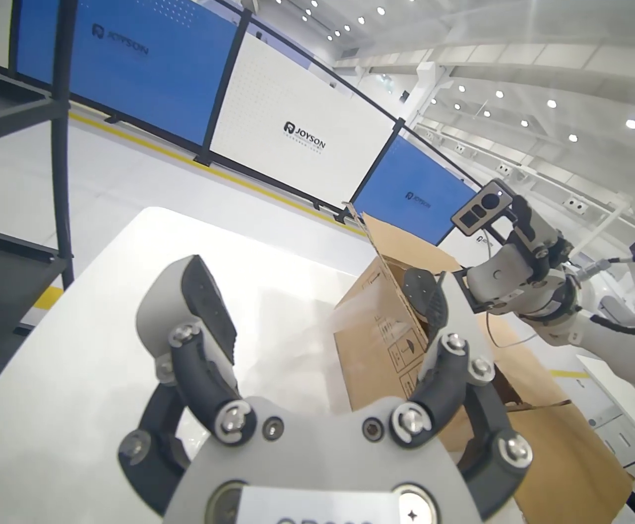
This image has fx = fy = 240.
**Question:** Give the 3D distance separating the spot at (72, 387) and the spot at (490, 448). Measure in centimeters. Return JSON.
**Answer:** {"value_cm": 32.5}

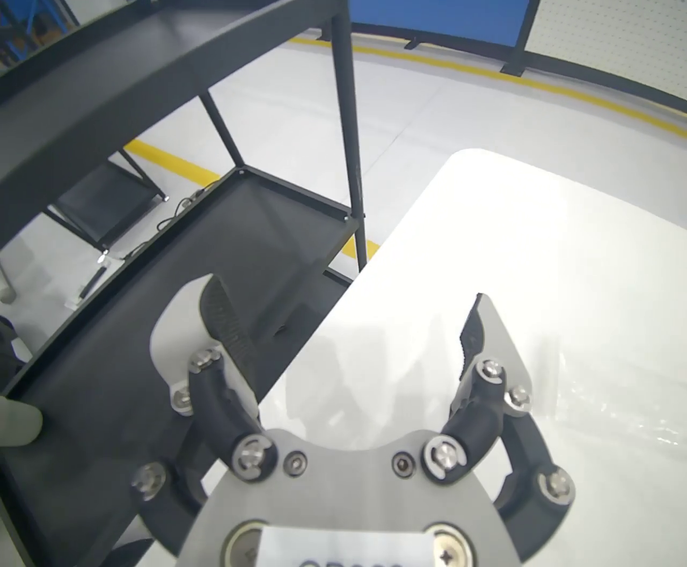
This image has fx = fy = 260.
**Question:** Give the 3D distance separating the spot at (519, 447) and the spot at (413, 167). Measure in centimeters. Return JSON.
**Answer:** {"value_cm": 130.7}

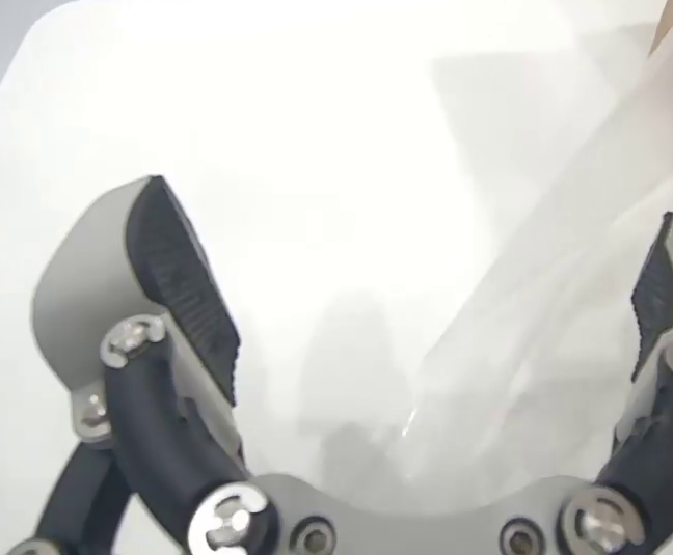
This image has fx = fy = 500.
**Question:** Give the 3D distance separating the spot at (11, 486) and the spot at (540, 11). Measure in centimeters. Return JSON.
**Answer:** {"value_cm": 33.4}

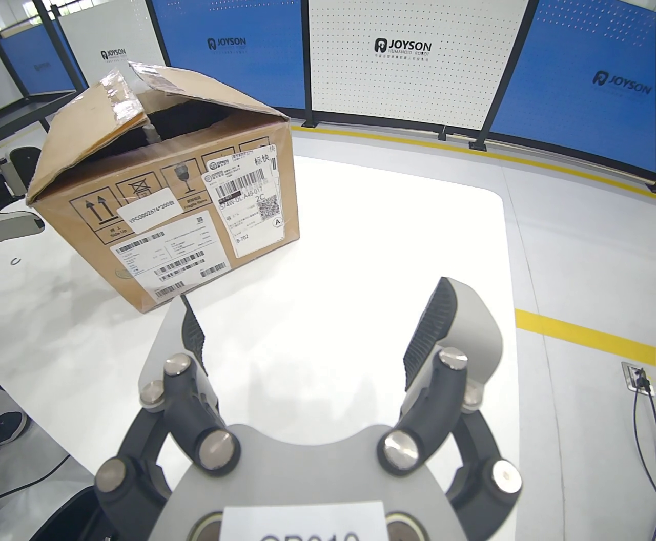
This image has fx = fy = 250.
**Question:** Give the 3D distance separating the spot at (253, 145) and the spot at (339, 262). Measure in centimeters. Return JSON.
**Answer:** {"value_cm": 18.5}

